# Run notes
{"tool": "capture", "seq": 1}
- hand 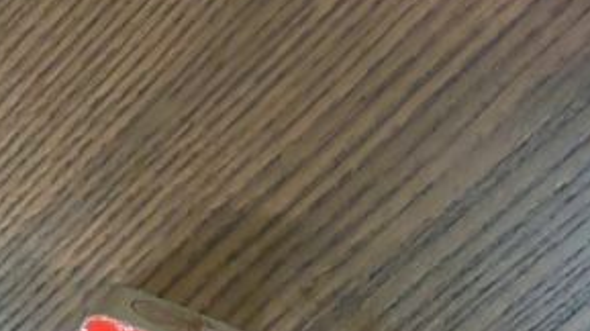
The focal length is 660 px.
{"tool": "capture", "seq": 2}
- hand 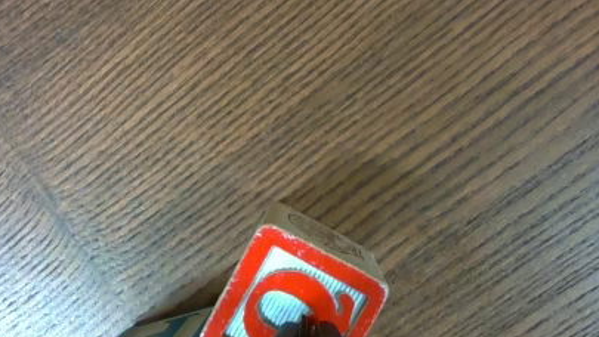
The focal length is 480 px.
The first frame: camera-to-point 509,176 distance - 5.1 in.
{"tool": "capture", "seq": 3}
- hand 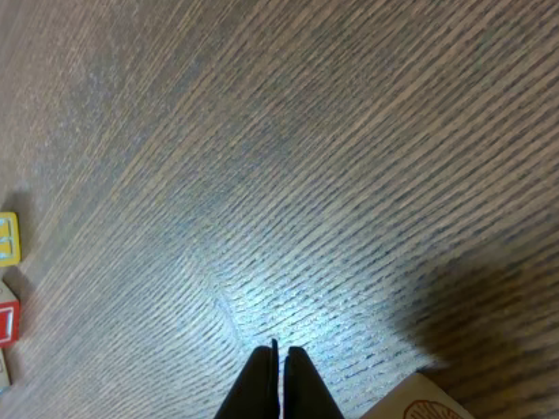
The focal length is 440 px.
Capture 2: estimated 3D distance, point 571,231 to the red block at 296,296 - 3.0 in.
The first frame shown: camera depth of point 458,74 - 5.1 in.
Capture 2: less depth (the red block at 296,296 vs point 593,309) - The red block at 296,296.
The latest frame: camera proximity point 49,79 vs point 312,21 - Point 312,21.
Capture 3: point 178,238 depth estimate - 6.2 in.
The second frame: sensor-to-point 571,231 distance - 4.8 in.
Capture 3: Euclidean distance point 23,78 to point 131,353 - 6.2 in.
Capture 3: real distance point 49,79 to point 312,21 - 6.1 in.
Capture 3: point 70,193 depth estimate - 8.2 in.
